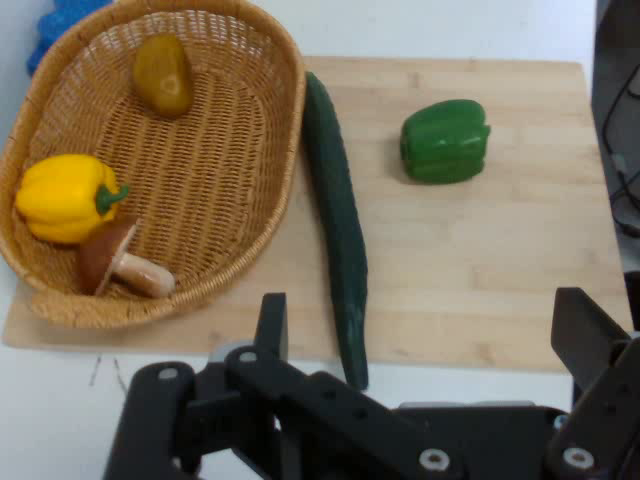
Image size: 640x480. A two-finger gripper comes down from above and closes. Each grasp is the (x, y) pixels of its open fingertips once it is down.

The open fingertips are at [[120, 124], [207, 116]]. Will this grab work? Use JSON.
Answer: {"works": false, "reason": "slips"}

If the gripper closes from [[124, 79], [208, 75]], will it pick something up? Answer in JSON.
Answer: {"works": true}

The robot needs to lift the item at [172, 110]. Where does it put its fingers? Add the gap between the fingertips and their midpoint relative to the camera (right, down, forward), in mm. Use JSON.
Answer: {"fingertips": [[128, 82], [203, 80]], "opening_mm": 79, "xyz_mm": [-165, -169, 648]}

